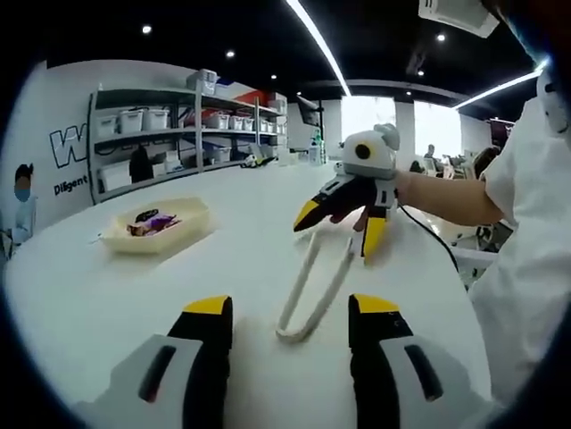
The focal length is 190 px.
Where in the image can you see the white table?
(106, 294)

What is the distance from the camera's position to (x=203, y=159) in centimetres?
260.6

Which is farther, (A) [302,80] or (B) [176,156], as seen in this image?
(A) [302,80]

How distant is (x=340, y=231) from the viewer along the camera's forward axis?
26.9 centimetres

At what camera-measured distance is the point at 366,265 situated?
18.6 centimetres

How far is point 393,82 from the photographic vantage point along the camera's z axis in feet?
10.736

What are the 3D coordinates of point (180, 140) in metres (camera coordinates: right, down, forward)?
(-1.643, -1.105, 2.355)

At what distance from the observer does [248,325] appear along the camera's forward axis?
0.120 m

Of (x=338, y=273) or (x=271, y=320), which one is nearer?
(x=271, y=320)

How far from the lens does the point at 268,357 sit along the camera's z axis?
94 mm

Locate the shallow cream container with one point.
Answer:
[191, 214]

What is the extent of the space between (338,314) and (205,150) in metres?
3.306

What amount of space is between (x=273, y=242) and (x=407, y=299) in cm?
17.5

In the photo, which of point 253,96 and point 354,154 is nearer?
point 354,154

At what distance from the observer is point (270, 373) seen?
0.083 meters

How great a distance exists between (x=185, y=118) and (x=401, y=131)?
5264 mm

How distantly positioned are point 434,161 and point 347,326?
4.910 m

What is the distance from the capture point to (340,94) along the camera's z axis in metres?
4.620

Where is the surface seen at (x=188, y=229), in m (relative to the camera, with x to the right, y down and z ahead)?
(-0.146, 0.022, 0.246)
